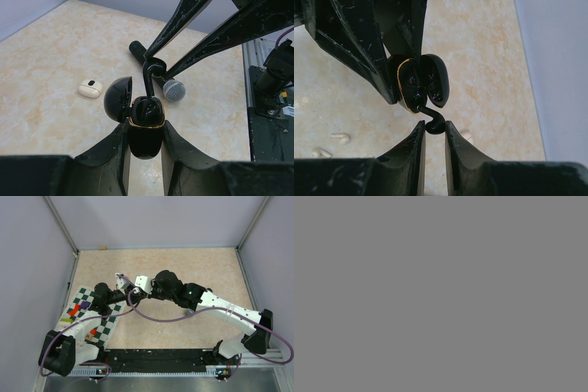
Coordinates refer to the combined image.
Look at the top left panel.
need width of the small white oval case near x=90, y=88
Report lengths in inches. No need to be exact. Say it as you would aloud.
Two inches
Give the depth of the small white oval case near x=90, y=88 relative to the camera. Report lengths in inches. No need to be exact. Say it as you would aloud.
Sixteen inches
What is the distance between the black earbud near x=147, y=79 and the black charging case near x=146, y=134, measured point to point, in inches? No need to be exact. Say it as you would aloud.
Two inches
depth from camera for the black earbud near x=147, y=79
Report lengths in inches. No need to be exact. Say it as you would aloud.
Five inches
